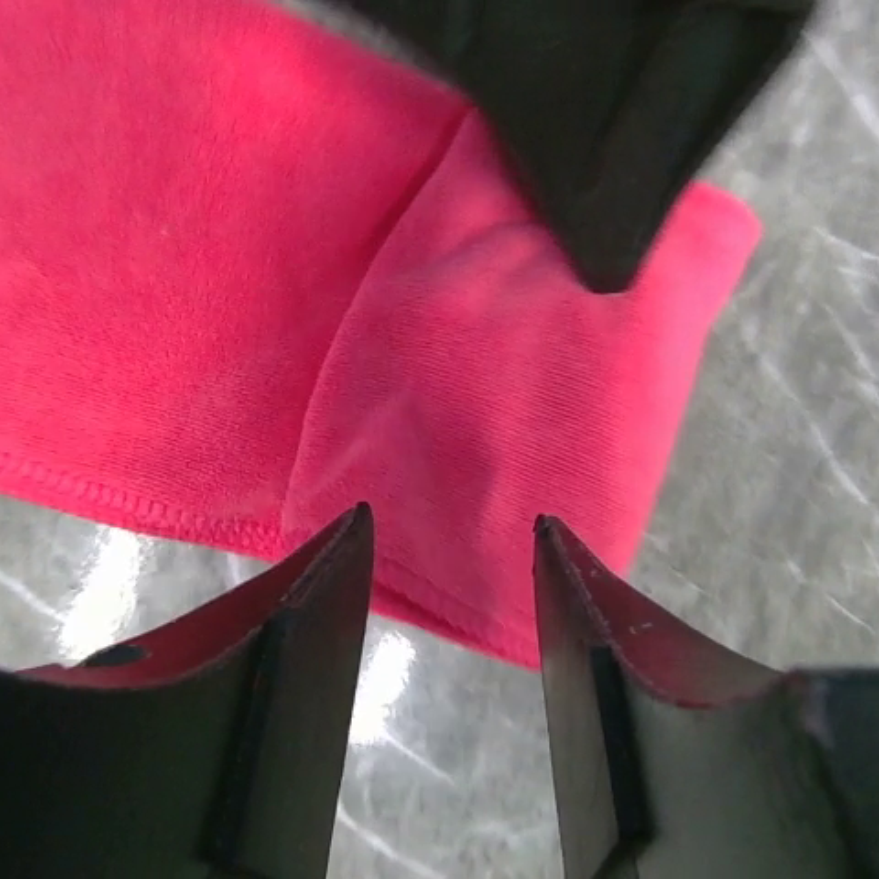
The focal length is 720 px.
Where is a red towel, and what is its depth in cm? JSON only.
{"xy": [233, 284], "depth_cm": 19.0}
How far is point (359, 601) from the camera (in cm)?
13.0
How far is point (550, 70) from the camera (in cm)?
13.2
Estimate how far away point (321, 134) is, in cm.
19.0
